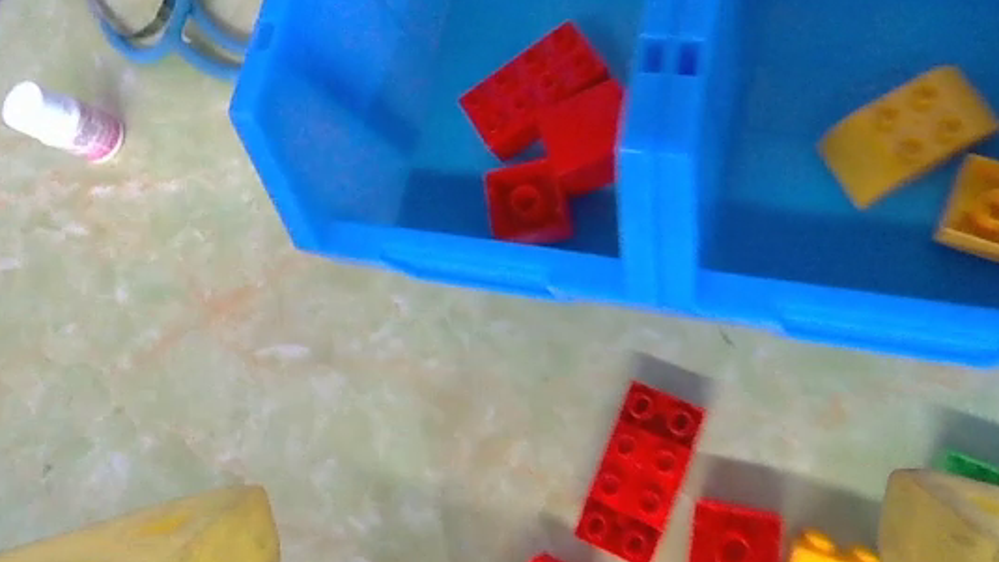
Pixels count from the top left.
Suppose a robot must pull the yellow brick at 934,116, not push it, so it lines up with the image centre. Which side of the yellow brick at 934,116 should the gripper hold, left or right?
left
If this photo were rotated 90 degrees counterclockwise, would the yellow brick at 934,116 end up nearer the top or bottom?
top
